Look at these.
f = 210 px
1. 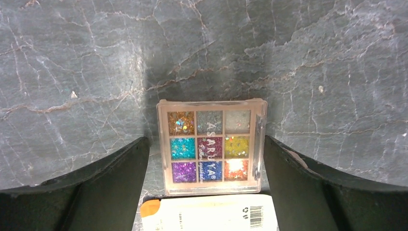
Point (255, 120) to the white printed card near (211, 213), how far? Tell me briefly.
9.3 cm
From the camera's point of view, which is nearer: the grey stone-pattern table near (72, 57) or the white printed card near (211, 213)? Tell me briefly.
Pretty sure it's the grey stone-pattern table.
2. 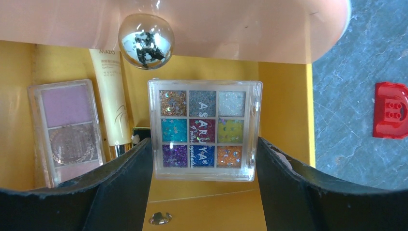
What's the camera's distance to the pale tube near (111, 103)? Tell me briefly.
The camera is 17.2 cm from the pale tube near (111, 103).
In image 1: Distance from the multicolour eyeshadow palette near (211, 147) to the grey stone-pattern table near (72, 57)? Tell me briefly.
It comes to 10.5 cm.
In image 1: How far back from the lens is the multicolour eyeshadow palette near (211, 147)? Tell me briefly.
Somewhere near 13.4 cm.
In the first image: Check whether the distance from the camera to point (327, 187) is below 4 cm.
no
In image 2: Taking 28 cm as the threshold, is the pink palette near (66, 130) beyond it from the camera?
no
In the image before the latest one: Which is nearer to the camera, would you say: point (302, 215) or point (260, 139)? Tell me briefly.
Point (302, 215).
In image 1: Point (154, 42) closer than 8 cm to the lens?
no
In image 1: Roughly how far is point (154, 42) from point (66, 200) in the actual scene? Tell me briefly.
Around 9.9 cm.
